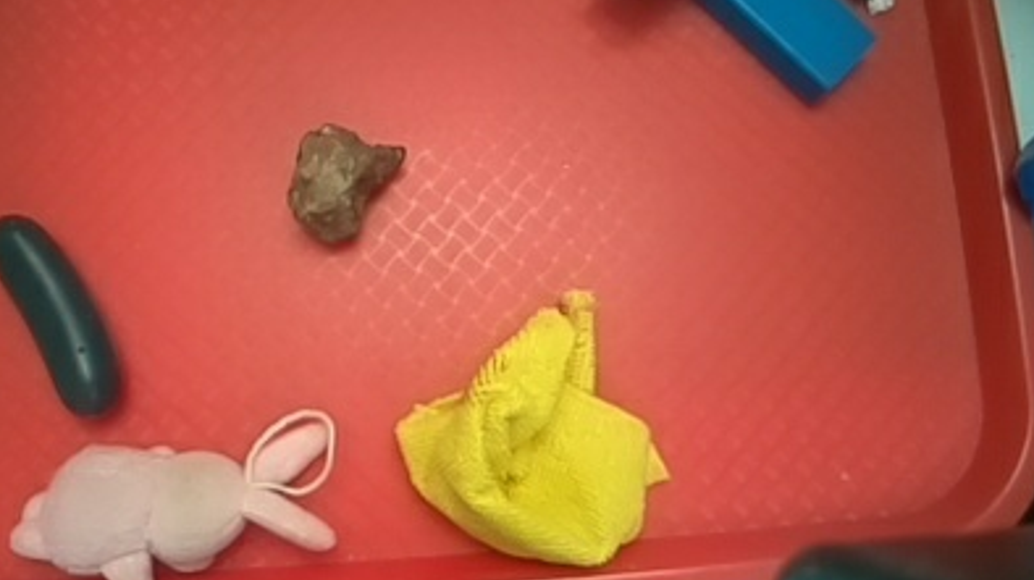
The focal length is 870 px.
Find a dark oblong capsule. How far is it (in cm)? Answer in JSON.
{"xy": [56, 310], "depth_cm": 29.1}
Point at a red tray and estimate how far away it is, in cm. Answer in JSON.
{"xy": [129, 14], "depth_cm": 32.1}
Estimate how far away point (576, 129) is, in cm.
31.8
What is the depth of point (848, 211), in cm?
31.7
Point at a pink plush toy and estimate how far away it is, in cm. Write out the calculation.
Location: (161, 502)
Opposite edges: (10, 542), (313, 490)
Span in the image = sqrt((313 - 10)**2 + (542 - 490)**2) = 307 px
True span ~ 10.5 cm
Distance = focal length * true span / span in the image = 870 * 10.5 / 307 = 29.8 cm
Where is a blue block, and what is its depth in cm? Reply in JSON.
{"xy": [783, 9], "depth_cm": 31.2}
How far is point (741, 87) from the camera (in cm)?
32.0
